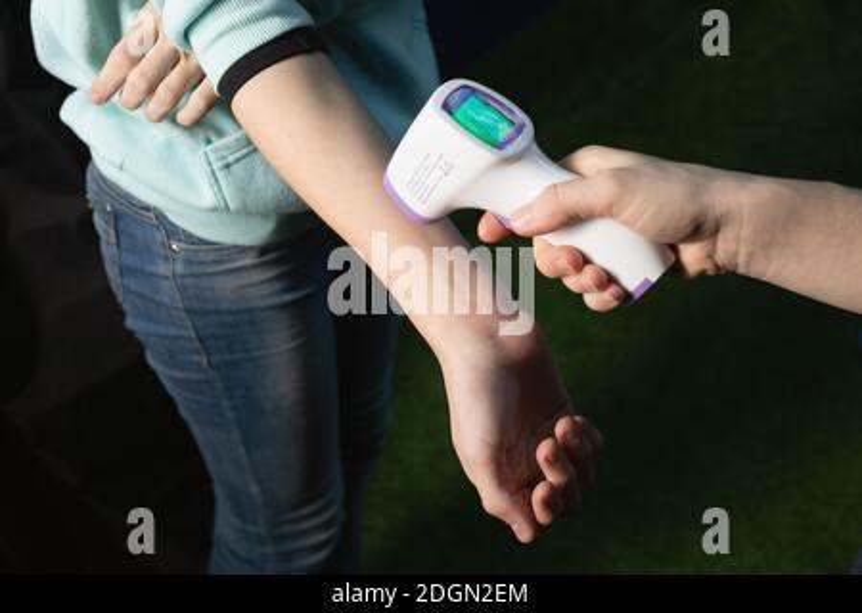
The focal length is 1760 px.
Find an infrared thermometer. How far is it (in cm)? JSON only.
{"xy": [504, 177], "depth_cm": 89.9}
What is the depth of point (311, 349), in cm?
106.7
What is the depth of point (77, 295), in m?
1.342
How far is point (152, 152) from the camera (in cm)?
97.2
